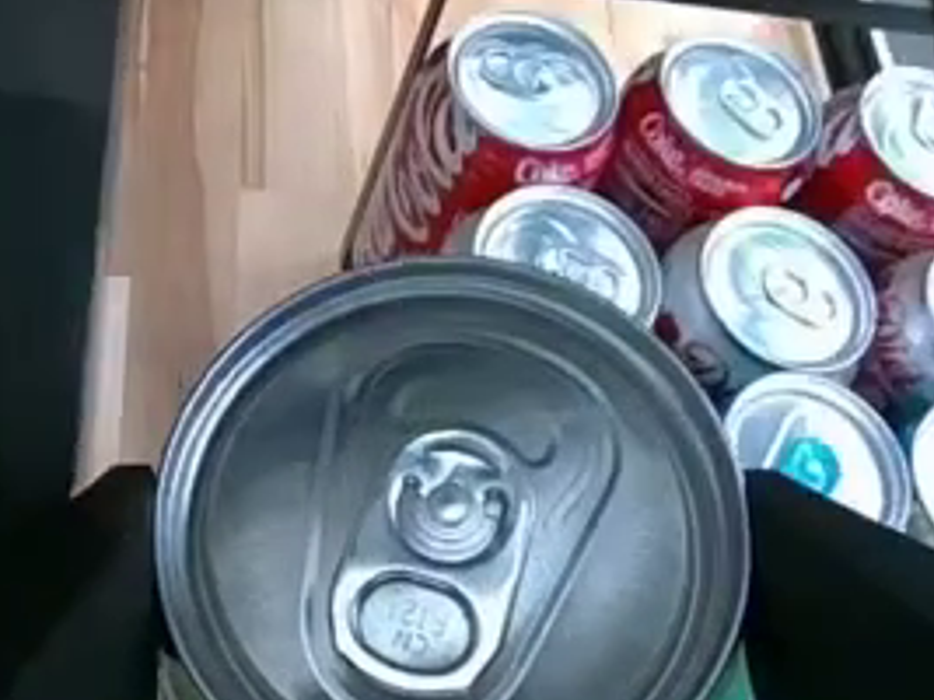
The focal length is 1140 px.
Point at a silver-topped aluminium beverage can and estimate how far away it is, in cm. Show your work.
Position in the image: (771, 295)
Opposite edges: (660, 317), (867, 283)
Apparent span = √((867 − 660)² + (317 − 283)²) = 210 px
Actual span ≈ 6.4 cm
Depth = focal length × actual span ÷ apparent span = 1140 × 6.4 ÷ 210 = 34.7 cm
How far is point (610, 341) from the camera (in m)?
0.112
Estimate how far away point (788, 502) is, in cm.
9.5
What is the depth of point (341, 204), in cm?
51.1
